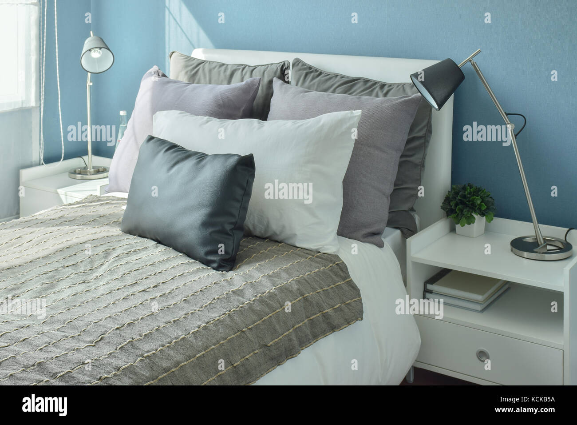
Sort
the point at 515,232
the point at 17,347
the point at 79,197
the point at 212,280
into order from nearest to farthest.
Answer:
the point at 17,347 → the point at 212,280 → the point at 515,232 → the point at 79,197

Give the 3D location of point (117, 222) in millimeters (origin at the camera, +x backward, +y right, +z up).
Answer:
(-2006, -570, -33)

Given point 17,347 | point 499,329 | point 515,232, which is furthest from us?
point 515,232

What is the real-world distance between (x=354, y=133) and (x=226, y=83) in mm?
803

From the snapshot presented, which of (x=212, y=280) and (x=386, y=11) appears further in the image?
(x=386, y=11)

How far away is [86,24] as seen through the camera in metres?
3.18

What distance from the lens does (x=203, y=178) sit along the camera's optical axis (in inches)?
65.9

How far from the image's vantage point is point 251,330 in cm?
139

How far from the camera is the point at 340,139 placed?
5.89 feet

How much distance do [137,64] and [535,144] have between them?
199 centimetres

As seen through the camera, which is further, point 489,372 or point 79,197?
point 79,197

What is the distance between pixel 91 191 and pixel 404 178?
145 centimetres

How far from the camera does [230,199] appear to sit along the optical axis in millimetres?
1659

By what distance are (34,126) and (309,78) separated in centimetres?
157

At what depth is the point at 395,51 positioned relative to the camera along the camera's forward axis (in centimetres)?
231

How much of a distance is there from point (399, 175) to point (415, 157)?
0.08 m

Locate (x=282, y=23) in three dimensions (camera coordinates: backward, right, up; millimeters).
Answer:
(-2580, -26, 809)

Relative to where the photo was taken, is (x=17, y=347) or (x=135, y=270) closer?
(x=17, y=347)

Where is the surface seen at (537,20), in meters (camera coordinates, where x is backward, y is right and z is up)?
(-2.01, 0.83, 0.64)

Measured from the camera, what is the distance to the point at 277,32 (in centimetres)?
260

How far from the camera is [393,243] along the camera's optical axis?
6.66ft

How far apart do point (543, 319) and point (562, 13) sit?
3.25 ft
